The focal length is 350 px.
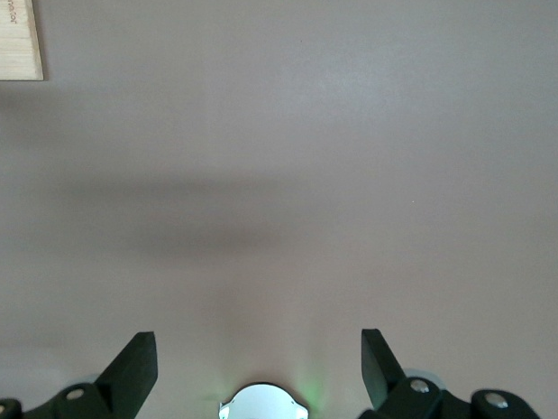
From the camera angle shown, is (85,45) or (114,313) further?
(114,313)

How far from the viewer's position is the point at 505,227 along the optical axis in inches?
24.55

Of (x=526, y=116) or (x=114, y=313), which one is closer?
(x=526, y=116)

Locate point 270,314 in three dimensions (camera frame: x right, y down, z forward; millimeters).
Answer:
(-16, 207, 687)

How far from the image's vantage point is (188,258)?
0.668 meters

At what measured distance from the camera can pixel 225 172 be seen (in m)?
0.625

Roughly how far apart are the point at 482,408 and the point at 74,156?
2.304 ft

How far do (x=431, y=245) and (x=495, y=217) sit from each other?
122mm

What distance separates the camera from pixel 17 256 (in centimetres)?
68.3

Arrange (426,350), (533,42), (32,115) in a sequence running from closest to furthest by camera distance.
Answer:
(533,42), (32,115), (426,350)

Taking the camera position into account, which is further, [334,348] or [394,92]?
[334,348]

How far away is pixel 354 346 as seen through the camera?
695 millimetres

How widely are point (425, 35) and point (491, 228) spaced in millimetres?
356

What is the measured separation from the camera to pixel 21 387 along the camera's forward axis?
2.483 ft

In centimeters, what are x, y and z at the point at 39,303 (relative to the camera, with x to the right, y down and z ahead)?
(-48.6, 19.1, 70.6)

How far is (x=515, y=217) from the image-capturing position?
61.8 cm

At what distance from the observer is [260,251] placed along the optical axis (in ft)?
2.156

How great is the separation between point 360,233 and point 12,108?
0.659 metres

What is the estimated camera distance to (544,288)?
25.47 inches

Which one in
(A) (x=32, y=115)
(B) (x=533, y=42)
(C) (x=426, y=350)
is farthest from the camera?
(C) (x=426, y=350)

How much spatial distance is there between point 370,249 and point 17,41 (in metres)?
0.700

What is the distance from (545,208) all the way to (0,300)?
41.84 inches

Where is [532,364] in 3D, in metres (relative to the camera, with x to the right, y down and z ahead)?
(0.506, 0.309, 0.685)
